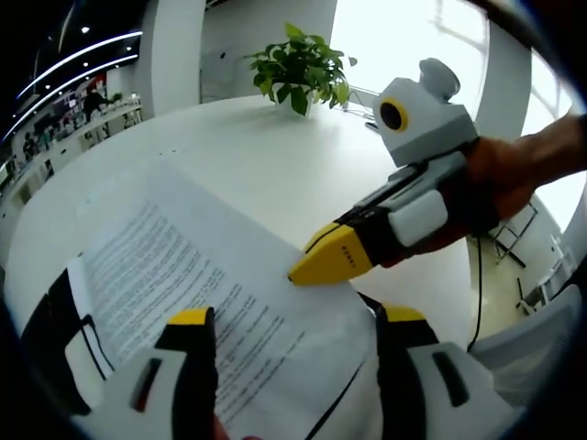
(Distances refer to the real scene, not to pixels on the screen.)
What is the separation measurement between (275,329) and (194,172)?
27.6cm

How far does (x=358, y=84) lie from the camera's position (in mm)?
1704

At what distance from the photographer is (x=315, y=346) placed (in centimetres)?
11.3

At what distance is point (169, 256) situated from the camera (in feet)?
0.52

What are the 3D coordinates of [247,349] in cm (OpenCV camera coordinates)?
(-3.4, 9.0, 10.9)

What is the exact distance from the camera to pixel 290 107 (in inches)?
23.01

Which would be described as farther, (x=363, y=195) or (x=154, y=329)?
(x=363, y=195)

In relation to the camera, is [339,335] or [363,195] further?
[363,195]

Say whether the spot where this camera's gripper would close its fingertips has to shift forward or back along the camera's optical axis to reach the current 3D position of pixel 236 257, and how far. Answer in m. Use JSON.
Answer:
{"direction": "forward", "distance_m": 0.053}

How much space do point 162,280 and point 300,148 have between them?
363 millimetres

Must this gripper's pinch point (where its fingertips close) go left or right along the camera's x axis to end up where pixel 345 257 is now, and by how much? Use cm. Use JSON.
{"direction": "right", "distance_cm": 2.4}

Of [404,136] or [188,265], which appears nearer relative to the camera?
[404,136]

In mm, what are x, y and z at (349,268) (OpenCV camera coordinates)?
(31, 27, 104)

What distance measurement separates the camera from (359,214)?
4.44 inches

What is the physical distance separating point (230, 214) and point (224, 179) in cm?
9.7

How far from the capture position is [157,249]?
0.524 feet

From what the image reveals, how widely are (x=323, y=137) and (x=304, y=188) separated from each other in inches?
10.45

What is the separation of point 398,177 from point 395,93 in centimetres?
6.6

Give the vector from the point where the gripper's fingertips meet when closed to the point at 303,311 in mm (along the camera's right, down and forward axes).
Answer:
(2, 10, 18)

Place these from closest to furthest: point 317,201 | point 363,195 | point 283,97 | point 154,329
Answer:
point 154,329, point 317,201, point 363,195, point 283,97

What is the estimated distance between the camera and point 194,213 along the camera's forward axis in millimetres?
207

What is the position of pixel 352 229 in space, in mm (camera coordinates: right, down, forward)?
(30, 5, 98)

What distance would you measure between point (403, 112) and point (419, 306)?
182 millimetres

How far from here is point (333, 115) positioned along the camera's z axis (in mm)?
753

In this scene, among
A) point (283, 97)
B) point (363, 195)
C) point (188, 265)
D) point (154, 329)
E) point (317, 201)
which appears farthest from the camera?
point (283, 97)

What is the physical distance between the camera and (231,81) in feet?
7.44

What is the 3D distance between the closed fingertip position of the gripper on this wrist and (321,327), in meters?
0.03
